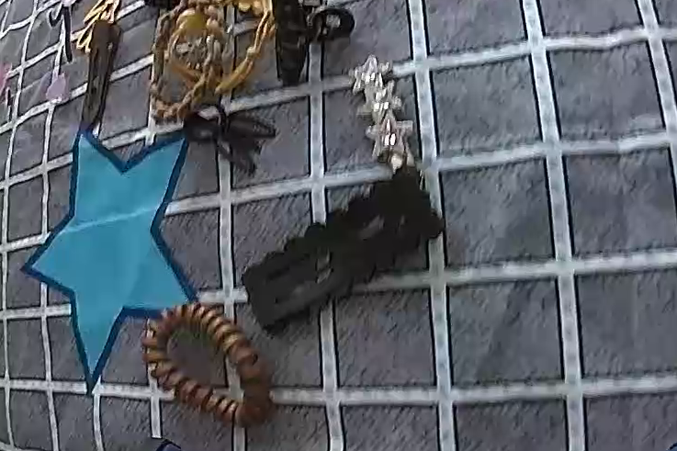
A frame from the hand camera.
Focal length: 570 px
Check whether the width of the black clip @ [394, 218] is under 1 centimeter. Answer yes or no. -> No.
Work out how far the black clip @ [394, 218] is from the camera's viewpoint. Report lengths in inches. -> Estimated at 7.5 inches.
